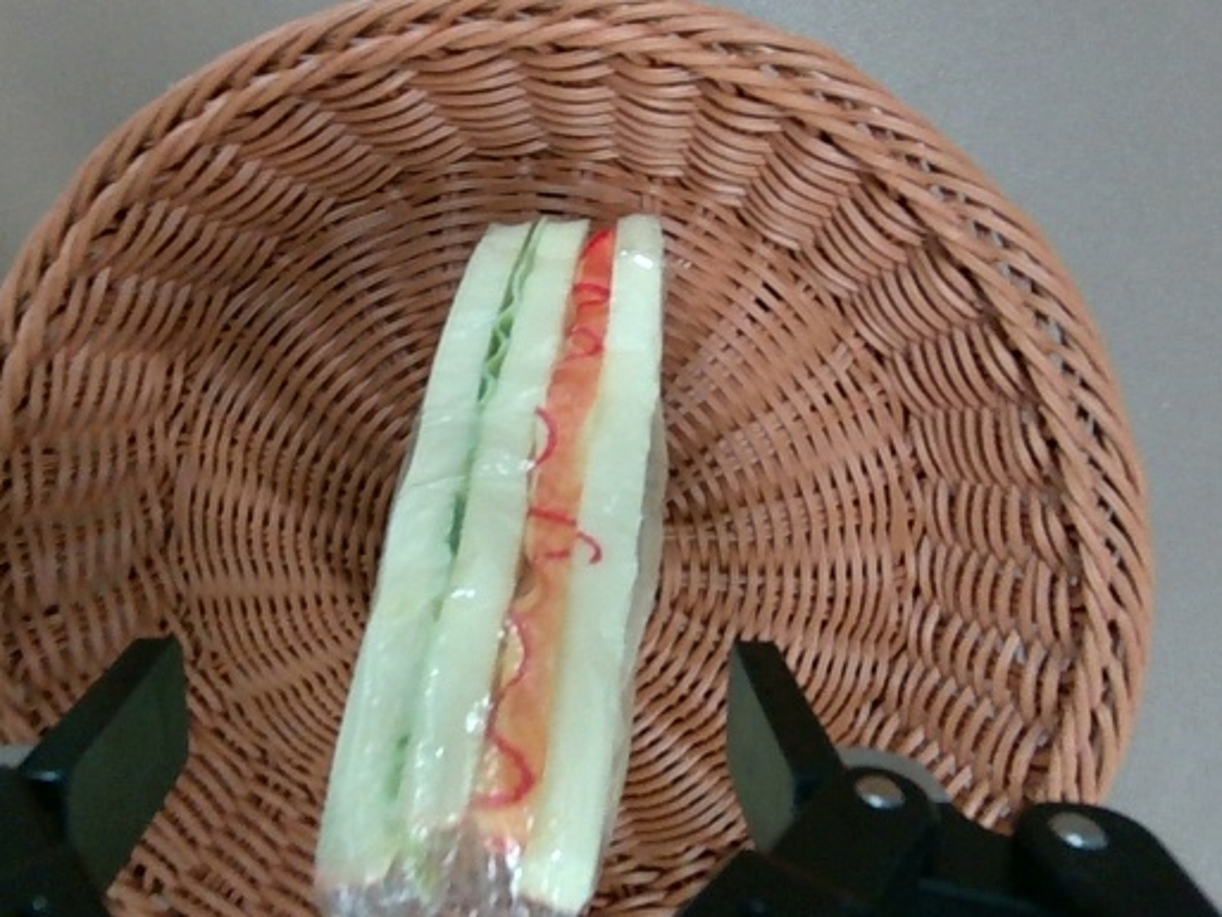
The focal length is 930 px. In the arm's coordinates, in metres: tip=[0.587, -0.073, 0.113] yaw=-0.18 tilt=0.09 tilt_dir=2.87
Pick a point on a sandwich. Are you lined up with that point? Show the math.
Sandwich: pixel (522, 560)
Spot straight below the gripper: (466, 646)
Error right in the image ~ 0.009 m
Error up in the image ~ 0.012 m
Image right, in the arm's axes = (cos(yaw), sin(yaw)) = (cos(-0.18), sin(-0.18)) = (0.984, -0.179)
Image up, in the arm's axes = (-sin(yaw), cos(yaw)) = (0.179, 0.984)
Move = error right * image right + error up * image up = 0.009 * (0.984, -0.179) + 0.012 * (0.179, 0.984) = (0.011, 0.010) m
New position = tip + move = (0.587, -0.073) + (0.011, 0.010) = (0.598, -0.063) m
Distance to move = sqrt(0.011**2 + 0.010**2) = 0.015 m
Lined up (within 0.02 m)? 0.015 < 0.02, so yes
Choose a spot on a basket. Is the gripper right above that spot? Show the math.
Basket: pixel (172, 418)
Spot straight below the gripper: (466, 646)
Error right in the image ~ -0.102 m
Error up in the image ~ 0.019 m
Image right, in the arm's axes = (cos(yaw), sin(yaw)) = (cos(-0.18), sin(-0.18)) = (0.984, -0.179)
Image up, in the arm's axes = (-sin(yaw), cos(yaw)) = (0.179, 0.984)
Move = error right * image right + error up * image up = -0.102 * (0.984, -0.179) + 0.019 * (0.179, 0.984) = (-0.097, 0.037) m
New position = tip + move = (0.587, -0.073) + (-0.097, 0.037) = (0.490, -0.036) m
Distance to move = sqrt((-0.097)**2 + 0.037**2) = 0.104 m
Lined up (within 0.02 m)? 0.104 >= 0.02, so no
